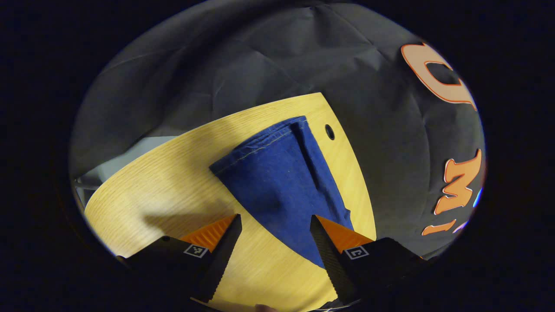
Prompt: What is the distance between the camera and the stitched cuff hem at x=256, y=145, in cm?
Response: The stitched cuff hem at x=256, y=145 has a depth from the camera of 19.3 cm.

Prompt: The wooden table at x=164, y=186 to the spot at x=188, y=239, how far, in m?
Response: The distance of the wooden table at x=164, y=186 from the spot at x=188, y=239 is about 0.075 m.

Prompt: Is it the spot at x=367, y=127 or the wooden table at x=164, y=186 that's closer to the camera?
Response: From the camera's viewpoint, the closer of the spot at x=367, y=127 and the wooden table at x=164, y=186 is the wooden table at x=164, y=186.

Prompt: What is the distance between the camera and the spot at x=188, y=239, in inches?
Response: The spot at x=188, y=239 has a depth from the camera of 2.8 in.

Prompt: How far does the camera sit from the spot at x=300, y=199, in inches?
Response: Along the camera's viewing axis, the spot at x=300, y=199 is 8.8 in out.

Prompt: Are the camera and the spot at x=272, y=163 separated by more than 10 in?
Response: No.

